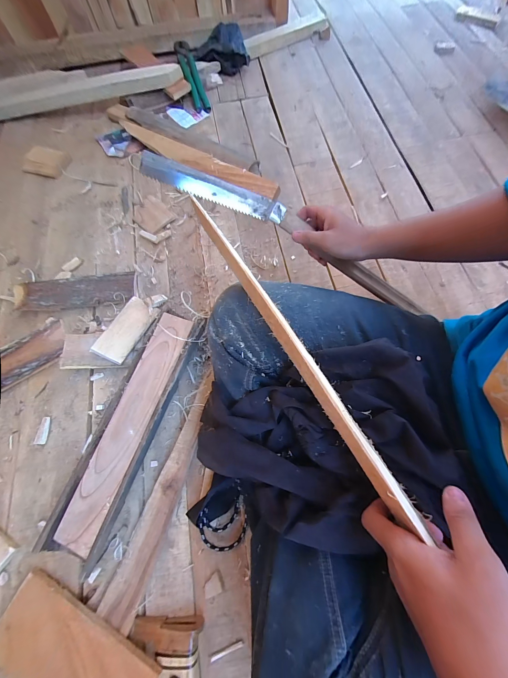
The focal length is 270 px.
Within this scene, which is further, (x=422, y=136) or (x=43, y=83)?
(x=43, y=83)

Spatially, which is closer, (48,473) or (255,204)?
(255,204)

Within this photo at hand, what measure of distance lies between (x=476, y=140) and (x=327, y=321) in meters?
0.84

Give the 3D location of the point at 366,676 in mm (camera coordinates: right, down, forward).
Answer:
(85, 254, 181)

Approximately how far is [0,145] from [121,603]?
1.25 m

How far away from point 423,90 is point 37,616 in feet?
4.87

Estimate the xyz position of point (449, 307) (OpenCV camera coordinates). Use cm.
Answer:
(40.8, -6.2, 54.8)

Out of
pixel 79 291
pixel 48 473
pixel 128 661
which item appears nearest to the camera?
pixel 128 661

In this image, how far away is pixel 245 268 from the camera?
1.057 feet

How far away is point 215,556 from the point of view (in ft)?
1.30

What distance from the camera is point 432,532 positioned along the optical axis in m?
0.21

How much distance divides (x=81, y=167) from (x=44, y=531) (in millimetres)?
899

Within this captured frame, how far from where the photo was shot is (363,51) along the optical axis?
0.99 metres

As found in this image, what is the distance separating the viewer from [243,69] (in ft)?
3.13

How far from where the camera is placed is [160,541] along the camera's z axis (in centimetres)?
39.9

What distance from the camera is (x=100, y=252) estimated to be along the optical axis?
2.206ft

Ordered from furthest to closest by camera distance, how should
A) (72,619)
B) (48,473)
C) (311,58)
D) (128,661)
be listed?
1. (311,58)
2. (48,473)
3. (72,619)
4. (128,661)

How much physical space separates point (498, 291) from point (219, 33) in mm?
1147

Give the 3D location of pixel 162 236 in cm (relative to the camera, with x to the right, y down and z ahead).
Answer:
(-22.1, -24.6, 68.2)

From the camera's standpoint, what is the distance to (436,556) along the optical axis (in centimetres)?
17.1

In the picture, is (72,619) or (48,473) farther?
(48,473)

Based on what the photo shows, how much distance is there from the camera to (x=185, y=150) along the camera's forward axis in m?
0.76

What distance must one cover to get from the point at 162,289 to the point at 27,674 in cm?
62.9
